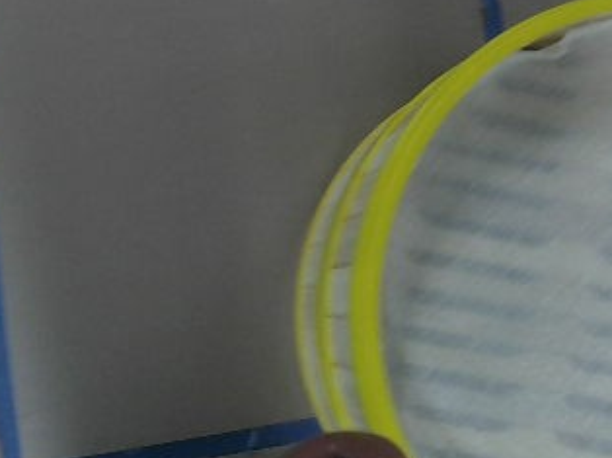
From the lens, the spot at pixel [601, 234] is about 0.353 metres away.
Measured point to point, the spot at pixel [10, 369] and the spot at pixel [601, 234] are 0.255 metres apart.
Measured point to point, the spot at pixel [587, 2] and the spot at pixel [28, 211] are 0.245 metres apart.
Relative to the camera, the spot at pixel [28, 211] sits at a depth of 0.400 metres.
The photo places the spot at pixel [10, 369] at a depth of 0.394 metres.
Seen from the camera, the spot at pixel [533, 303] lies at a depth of 0.346 metres.
